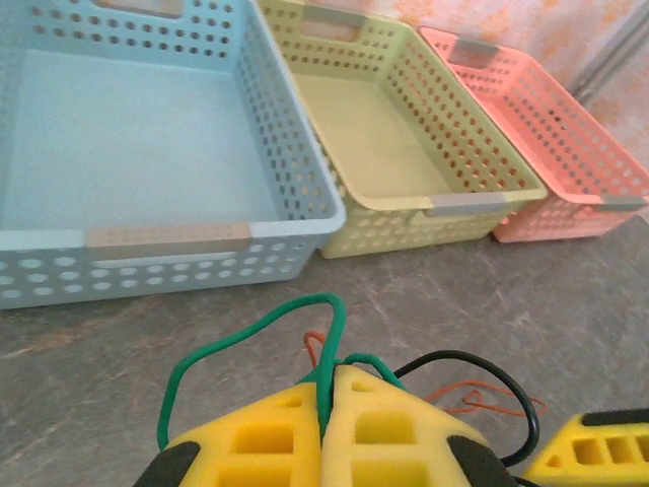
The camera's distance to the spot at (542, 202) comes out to 37 cm.
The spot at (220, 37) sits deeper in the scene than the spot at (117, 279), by 17 cm.
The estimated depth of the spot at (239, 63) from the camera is 42 cm.
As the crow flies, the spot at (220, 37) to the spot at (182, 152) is 15 cm.
